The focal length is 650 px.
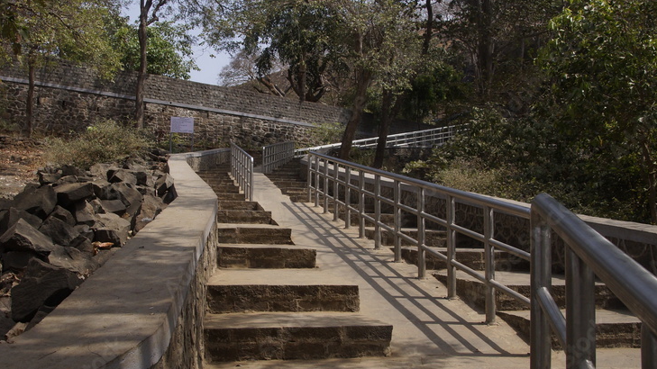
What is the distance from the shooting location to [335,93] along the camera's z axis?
132ft

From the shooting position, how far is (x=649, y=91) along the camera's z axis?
7.81 metres

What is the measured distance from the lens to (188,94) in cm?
2632

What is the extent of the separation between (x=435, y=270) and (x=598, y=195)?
3.92m

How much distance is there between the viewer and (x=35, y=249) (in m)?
4.75

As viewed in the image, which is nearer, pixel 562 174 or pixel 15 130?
pixel 562 174

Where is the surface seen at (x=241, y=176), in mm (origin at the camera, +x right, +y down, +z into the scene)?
(-1691, -147, 12491)

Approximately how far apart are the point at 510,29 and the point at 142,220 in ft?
61.2

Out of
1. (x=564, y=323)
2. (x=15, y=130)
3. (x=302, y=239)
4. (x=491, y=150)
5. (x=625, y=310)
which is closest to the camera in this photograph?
(x=564, y=323)

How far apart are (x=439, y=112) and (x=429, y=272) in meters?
25.9

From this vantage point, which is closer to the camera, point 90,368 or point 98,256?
point 90,368

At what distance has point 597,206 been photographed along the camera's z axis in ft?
29.0

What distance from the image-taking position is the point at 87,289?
2874 millimetres

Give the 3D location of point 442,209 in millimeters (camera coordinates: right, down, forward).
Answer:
(1473, 321, 8449)

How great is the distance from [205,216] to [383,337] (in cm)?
191

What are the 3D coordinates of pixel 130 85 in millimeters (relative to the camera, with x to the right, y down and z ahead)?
(-7749, -3890, 25142)

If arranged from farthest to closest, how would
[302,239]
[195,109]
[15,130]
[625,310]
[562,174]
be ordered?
[195,109]
[15,130]
[562,174]
[302,239]
[625,310]

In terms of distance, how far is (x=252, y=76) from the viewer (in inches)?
1627

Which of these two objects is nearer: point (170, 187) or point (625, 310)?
point (625, 310)

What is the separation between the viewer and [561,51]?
862 cm

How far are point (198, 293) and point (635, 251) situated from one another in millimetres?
3536

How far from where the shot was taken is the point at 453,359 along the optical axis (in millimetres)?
4092

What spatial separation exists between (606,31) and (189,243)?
20.6 ft
